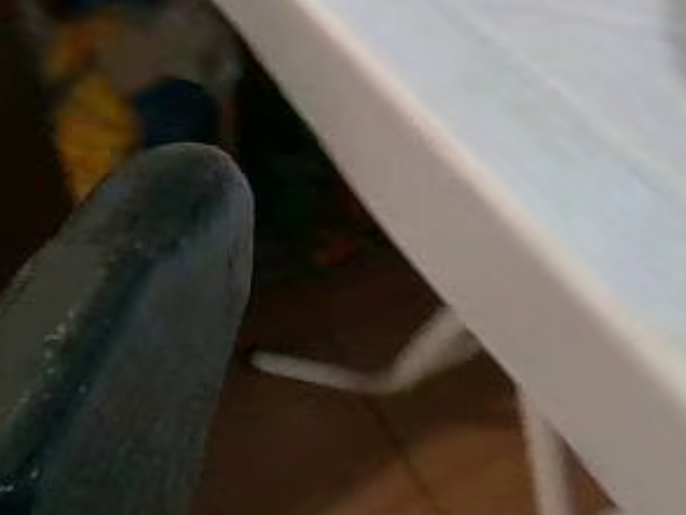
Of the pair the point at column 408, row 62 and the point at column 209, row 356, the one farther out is the point at column 408, row 62.
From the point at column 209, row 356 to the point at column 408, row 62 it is 13.7 centimetres.
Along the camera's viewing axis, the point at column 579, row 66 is 21.1 centimetres out.
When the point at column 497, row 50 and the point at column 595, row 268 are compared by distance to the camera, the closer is the point at column 595, row 268.
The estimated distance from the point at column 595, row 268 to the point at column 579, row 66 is 6.5 centimetres.
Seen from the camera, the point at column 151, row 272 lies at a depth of 7.6 centimetres.
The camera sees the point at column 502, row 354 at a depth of 19.7 centimetres.
